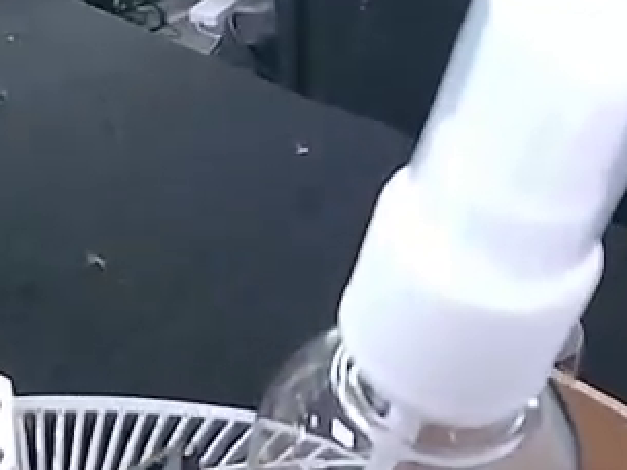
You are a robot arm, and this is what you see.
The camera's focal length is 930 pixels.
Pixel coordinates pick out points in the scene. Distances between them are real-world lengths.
How far do you reckon the spot at pixel column 617, row 288 is from the spot at pixel column 284, row 239?
about 153 millimeters

Depth to the spot at pixel column 220, row 113, please.
about 531 millimeters

For my depth test, please say which of the spot at pixel column 284, row 239 and the spot at pixel column 270, row 44 is the farther object.
the spot at pixel column 270, row 44

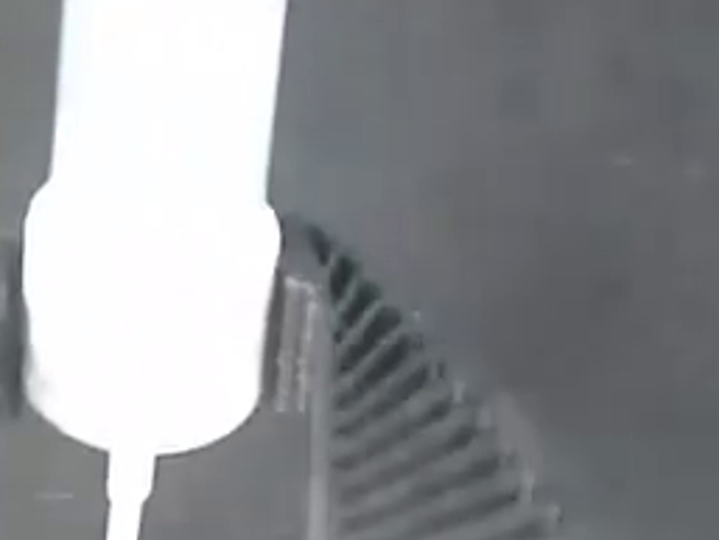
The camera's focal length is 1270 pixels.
How far do you reckon the spot at pixel column 555, row 323 is from the spot at pixel column 541, row 233?
about 18 millimeters

Depth to the spot at pixel column 650, row 37, please.
about 228 millimeters

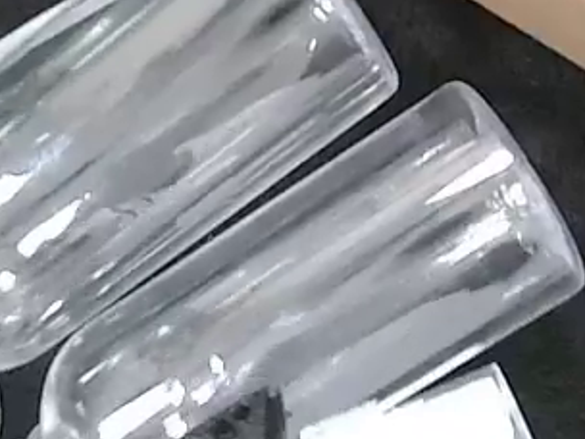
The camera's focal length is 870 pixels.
How far do you reckon the spot at pixel column 505, row 49 is from the spot at pixel column 366, row 372?
about 67 millimeters

Depth to the spot at pixel column 430, row 212, please.
about 147 millimeters

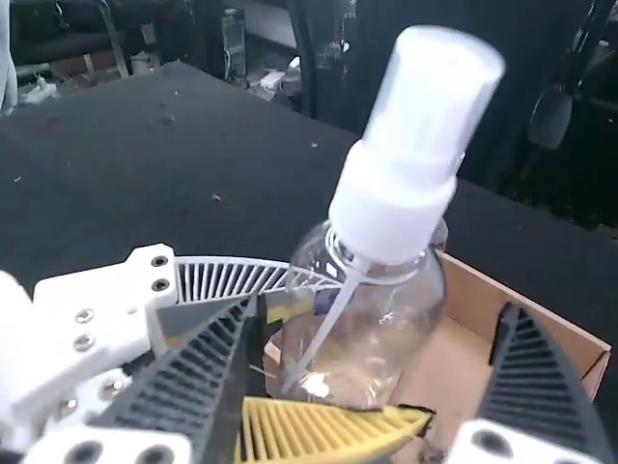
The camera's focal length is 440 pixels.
How far do you reckon the spot at pixel column 179, row 33 is from the spot at pixel column 19, row 257?
about 1920 millimeters

Depth to the spot at pixel column 19, row 257, please.
about 373 millimeters

